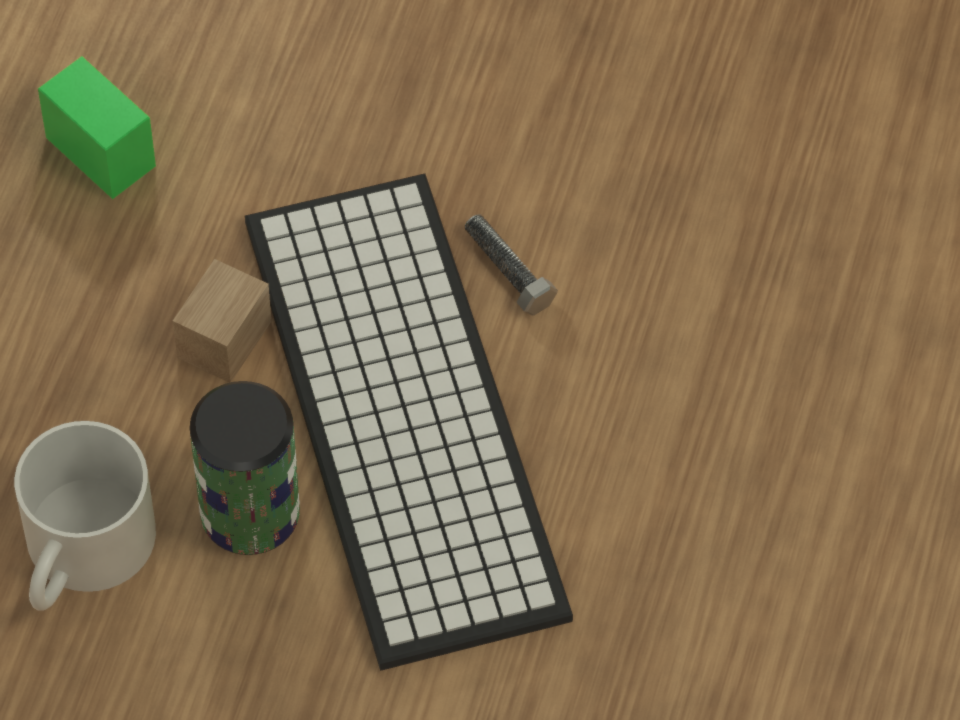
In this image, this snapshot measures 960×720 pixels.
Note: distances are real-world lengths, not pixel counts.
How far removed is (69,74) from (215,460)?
1.188ft

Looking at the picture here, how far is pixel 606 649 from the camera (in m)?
2.352

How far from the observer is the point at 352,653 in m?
2.349

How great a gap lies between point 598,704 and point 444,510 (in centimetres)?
16.7

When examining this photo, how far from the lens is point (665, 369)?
2.460 metres

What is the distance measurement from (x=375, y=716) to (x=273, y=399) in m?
0.215

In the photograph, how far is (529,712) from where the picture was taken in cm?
232.8

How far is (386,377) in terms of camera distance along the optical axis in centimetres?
243.6

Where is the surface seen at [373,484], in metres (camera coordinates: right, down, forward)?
(-0.070, 0.082, 2.394)

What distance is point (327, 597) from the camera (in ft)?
7.775

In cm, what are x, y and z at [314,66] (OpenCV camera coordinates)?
(-11.8, -21.0, 258.7)

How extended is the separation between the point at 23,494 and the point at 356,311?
269 mm

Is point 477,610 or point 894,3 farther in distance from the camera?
point 894,3

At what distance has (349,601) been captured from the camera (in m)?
2.368

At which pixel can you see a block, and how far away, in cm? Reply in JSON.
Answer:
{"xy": [222, 320], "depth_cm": 242.0}

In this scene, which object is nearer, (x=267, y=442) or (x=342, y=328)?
(x=267, y=442)

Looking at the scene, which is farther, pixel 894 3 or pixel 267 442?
pixel 894 3

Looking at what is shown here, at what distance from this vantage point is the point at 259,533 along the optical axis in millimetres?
2357

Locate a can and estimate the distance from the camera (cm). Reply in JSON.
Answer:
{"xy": [245, 467], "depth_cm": 228.2}
